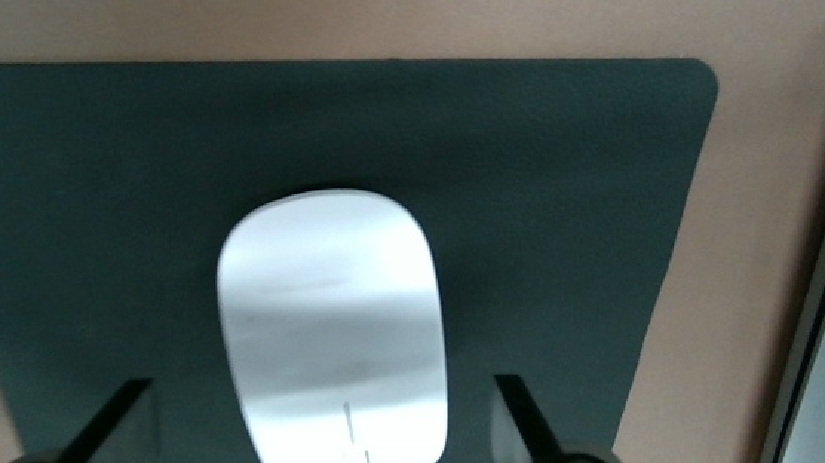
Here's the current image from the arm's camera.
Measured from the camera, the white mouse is 15 centimetres away.
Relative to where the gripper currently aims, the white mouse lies 0 centimetres to the right and 2 centimetres up.
